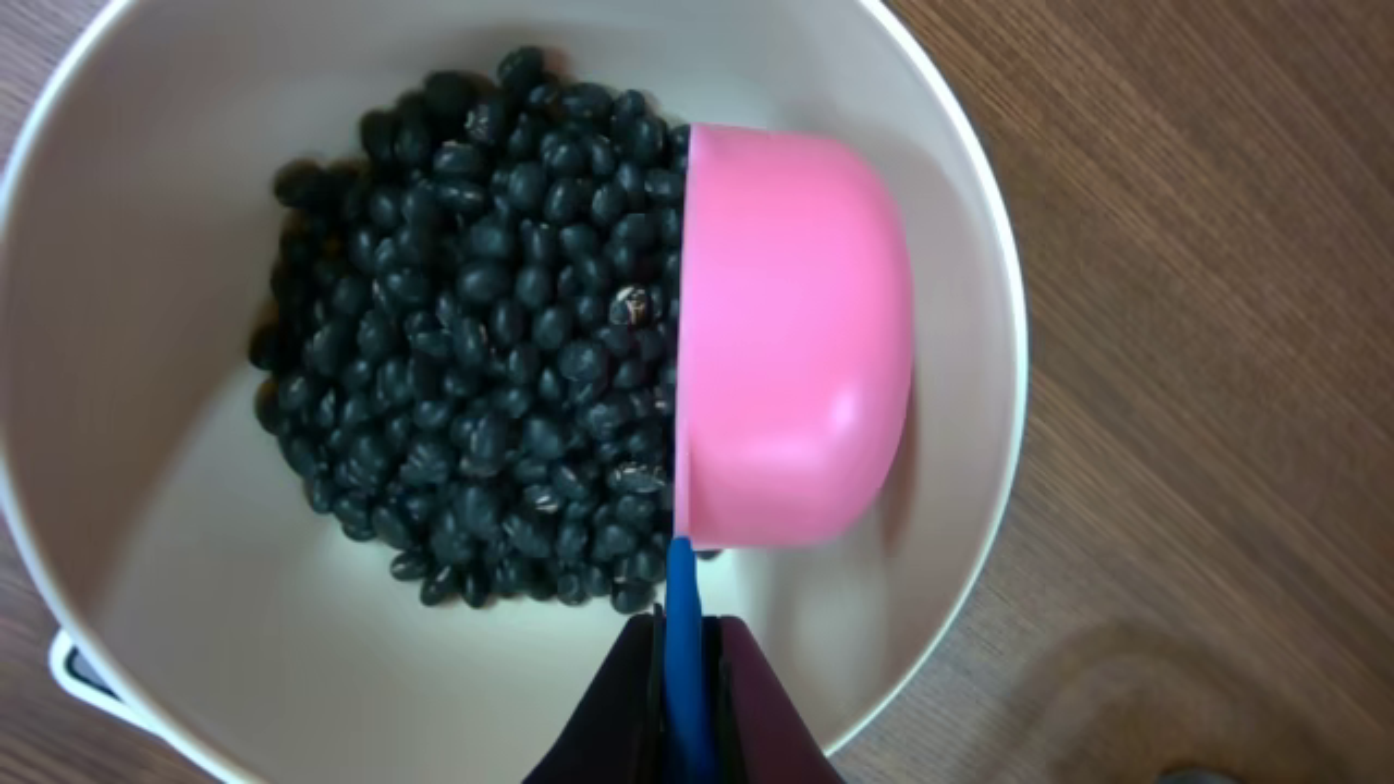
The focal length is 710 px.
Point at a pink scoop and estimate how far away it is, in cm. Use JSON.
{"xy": [796, 336], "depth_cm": 10.6}
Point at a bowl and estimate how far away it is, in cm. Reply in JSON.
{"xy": [245, 621], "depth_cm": 13.6}
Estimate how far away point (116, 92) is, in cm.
10.6
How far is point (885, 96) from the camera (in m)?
0.126
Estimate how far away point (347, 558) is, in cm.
16.4
